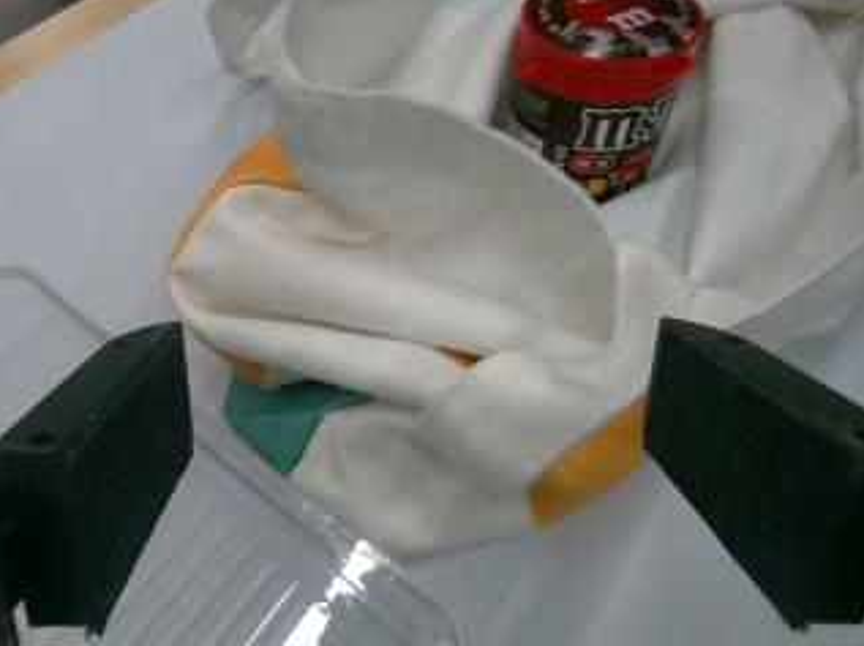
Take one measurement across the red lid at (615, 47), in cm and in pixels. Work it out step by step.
Real span: about 6.0 cm
Endpoints: (516, 47), (696, 47)
Apparent span = 696 - 516 = 180 px
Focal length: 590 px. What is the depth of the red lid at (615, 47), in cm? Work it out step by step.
Distance = focal length * real span / apparent span = 590 * 6.0 / 180 = 19.7 cm
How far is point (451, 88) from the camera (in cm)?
23.7
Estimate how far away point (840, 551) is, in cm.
6.3
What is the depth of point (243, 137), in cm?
30.7
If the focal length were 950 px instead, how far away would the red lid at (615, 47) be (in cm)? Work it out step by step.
Distance = focal length * real span / apparent span = 950 * 6.0 / 180 = 31.7 cm
